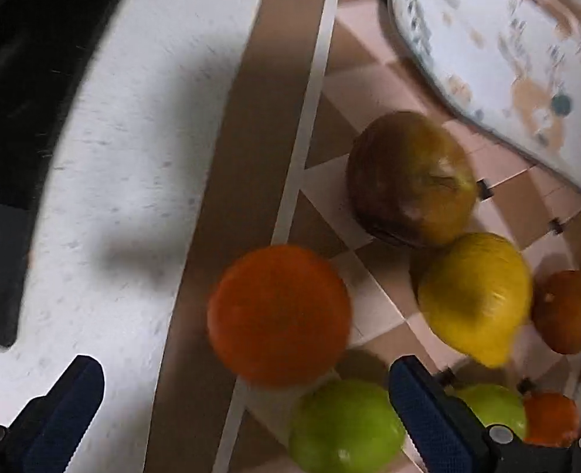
Depth of the spot at (515, 71) from the viewer? Use a full sentence.
Answer:
From where the picture was taken, the spot at (515, 71) is about 18.7 cm away.
Check which of the spot at (496, 90) and the spot at (337, 310) is farther from the camera. Use a full sentence.
Answer:
For the spot at (496, 90) versus the spot at (337, 310), the deeper object is the spot at (496, 90).
The spot at (116, 85) closer than 27 cm to the lens?
Answer:
Yes
The spot at (132, 301) is how far from the camera? Use a full sentence.
Answer:
The spot at (132, 301) is at a depth of 15.5 cm.
Guess how far the spot at (248, 452) is from the lens. Use a full sentence.
Answer:
From where the picture was taken, the spot at (248, 452) is about 15.8 cm away.
